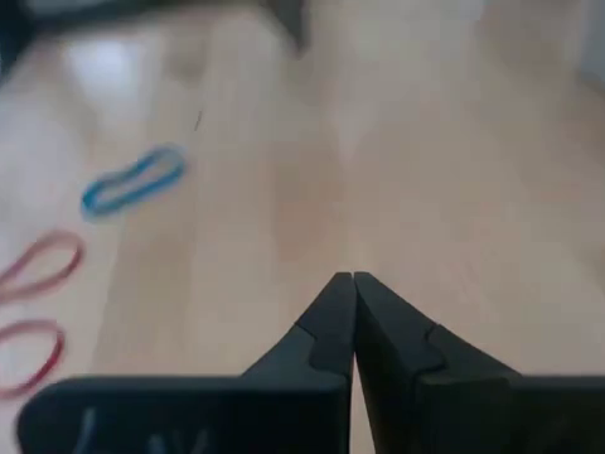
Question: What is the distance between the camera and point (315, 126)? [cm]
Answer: ~29.9 centimeters

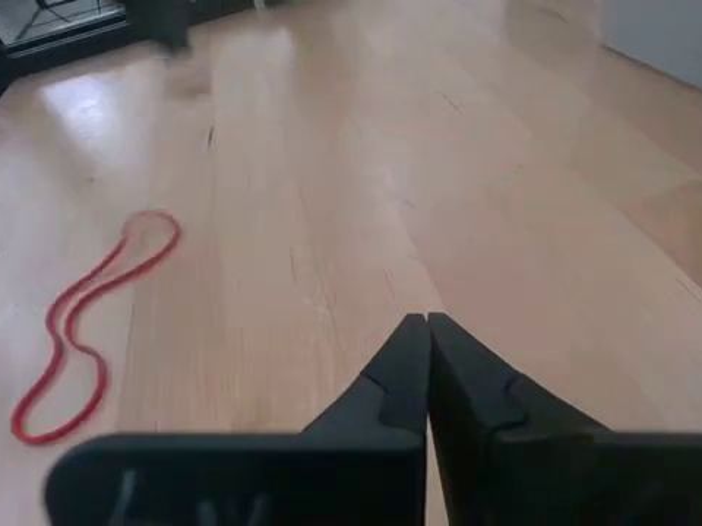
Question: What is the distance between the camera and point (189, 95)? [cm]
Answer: ~42.4 centimeters

